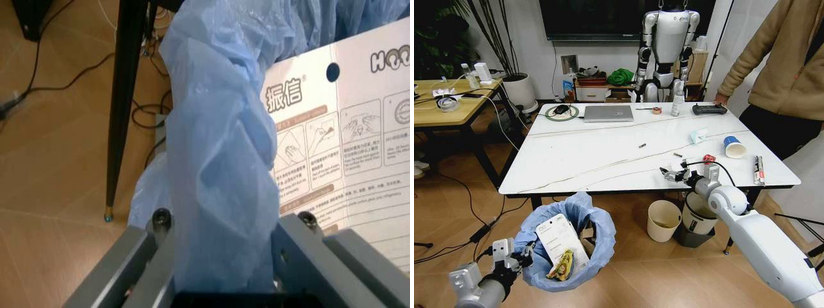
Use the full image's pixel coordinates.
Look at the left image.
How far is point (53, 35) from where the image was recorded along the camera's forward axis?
1.087 metres

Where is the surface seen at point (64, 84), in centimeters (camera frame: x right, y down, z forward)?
(-67.5, -26.7, 100.1)

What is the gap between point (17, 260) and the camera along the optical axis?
70.2cm

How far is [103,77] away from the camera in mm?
1088

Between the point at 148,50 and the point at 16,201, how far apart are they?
85.3cm

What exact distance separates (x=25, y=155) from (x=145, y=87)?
57.7cm

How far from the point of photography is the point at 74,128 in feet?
3.072

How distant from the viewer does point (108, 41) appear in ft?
3.902

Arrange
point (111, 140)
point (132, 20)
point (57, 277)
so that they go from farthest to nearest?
point (57, 277) → point (111, 140) → point (132, 20)

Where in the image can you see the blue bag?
(221, 186)

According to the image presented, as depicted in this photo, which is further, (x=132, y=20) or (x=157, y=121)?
(x=157, y=121)

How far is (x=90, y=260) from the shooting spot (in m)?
0.765

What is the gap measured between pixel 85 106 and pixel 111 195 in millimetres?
468

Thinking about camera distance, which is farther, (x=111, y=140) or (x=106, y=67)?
(x=106, y=67)

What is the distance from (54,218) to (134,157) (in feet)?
1.155

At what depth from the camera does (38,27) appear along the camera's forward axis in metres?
1.052

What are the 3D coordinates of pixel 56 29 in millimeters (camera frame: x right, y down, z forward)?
(-797, -521, 1108)

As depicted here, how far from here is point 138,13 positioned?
357 millimetres
